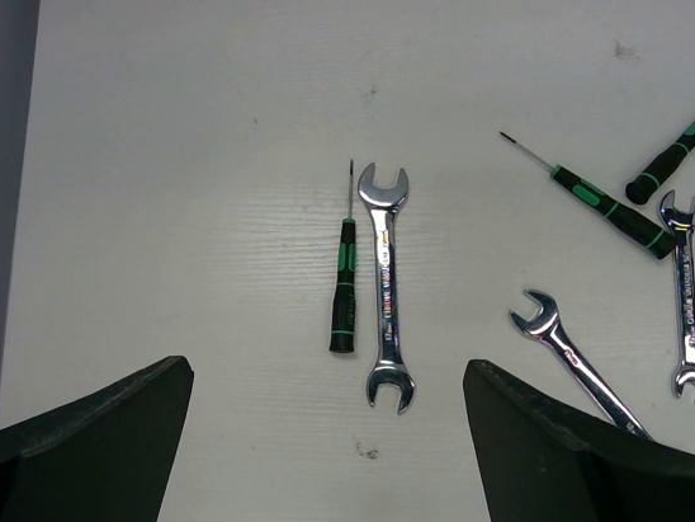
Question: Give the horizontal offset in the image from the fingertips to the silver wrench at (x=682, y=222).
Answer: Roughly 24.4 cm right.

Question: distance from fingertips to the thin black-green screwdriver at (x=651, y=235)?
Answer: 29.3 cm from the fingertips.

Question: How far forward, along the gripper's axis, is the silver wrench at (x=682, y=222) from the tips of the jaws?
Answer: Estimated 18.8 cm.

